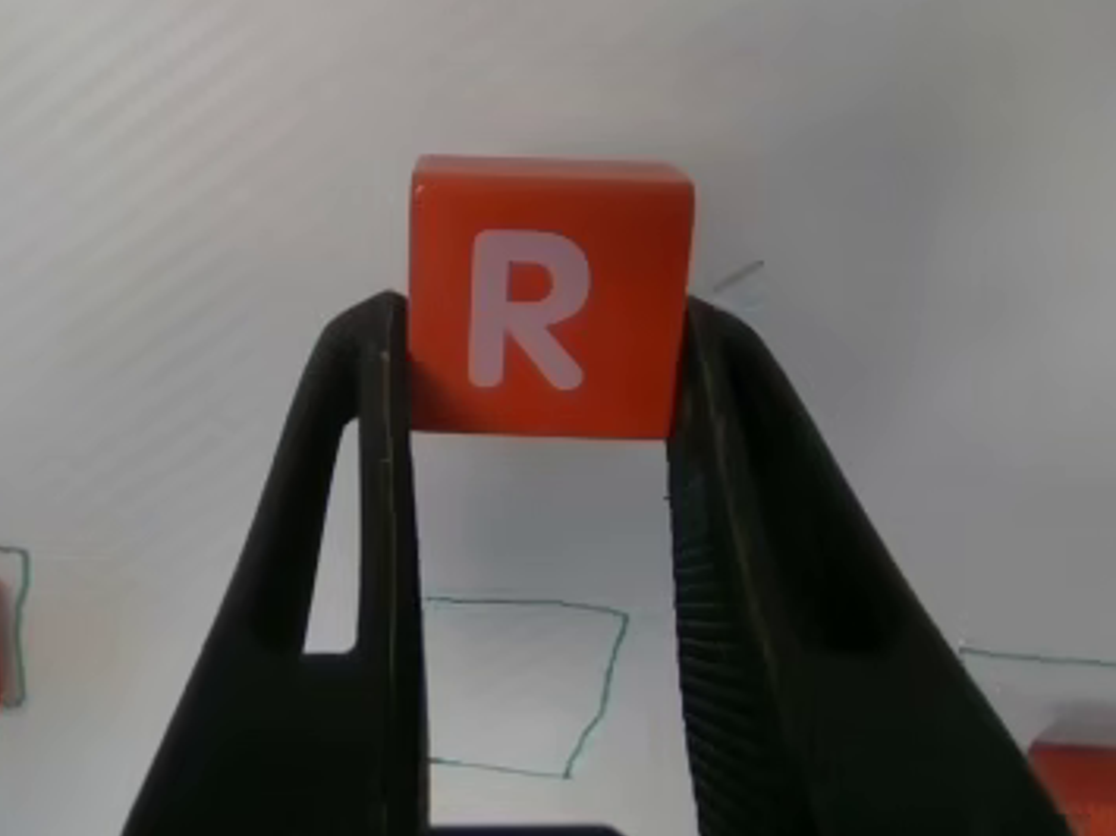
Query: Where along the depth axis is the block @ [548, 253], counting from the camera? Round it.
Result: 11cm.
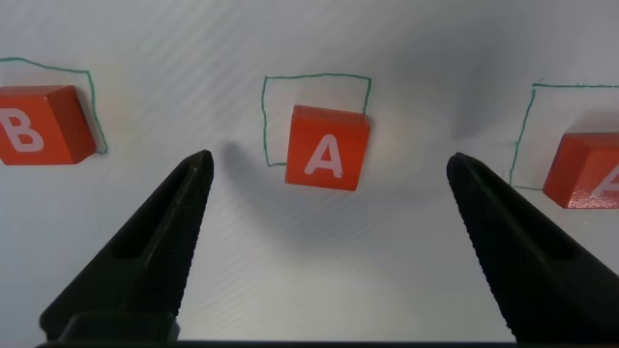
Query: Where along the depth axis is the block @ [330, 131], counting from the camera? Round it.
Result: 12cm.
